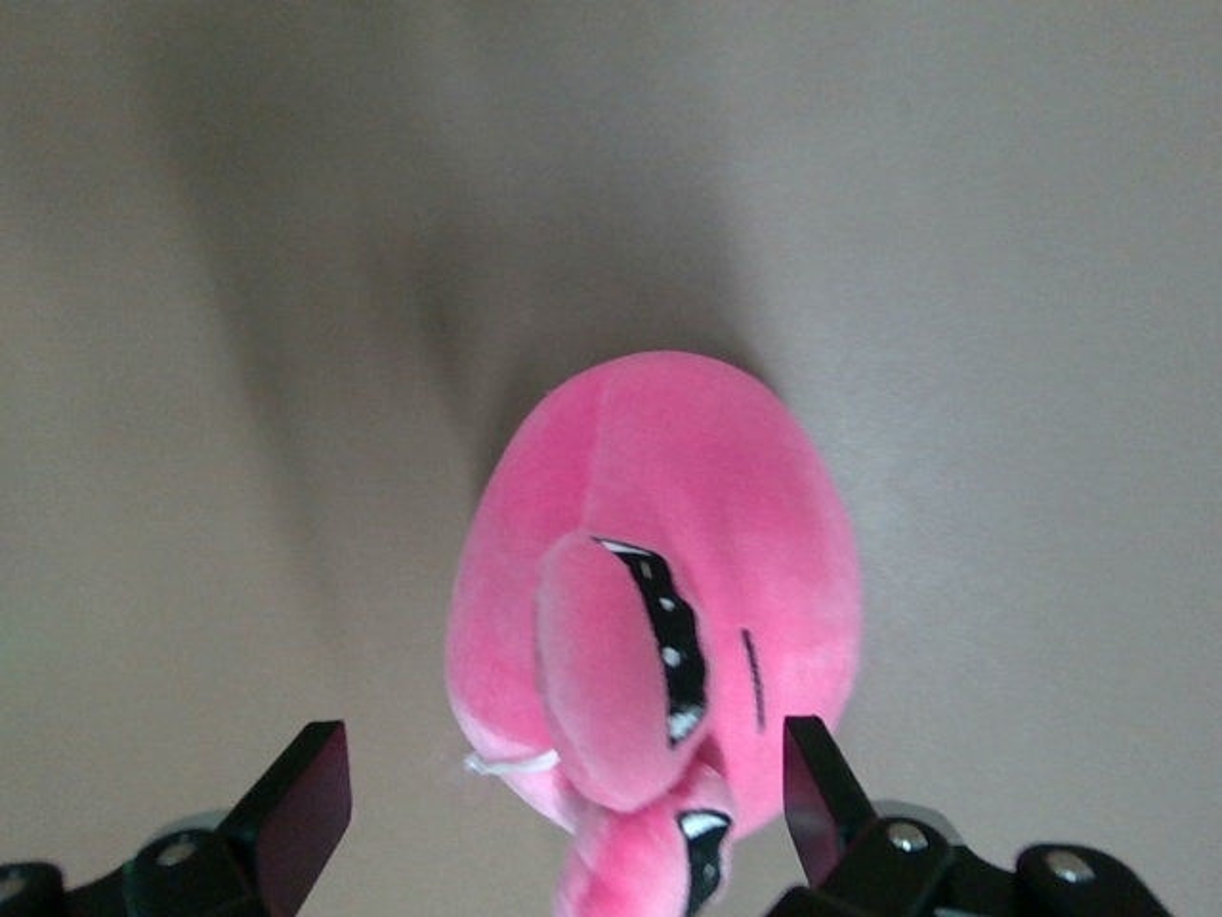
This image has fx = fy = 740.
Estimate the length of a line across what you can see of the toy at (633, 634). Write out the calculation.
True size ≈ 13.9 cm
Edges: (449, 634), (858, 634)
Size in the image = 858 − 449 = 409 px
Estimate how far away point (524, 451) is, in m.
0.257
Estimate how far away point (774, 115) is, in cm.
31.0
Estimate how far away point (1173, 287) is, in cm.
29.2
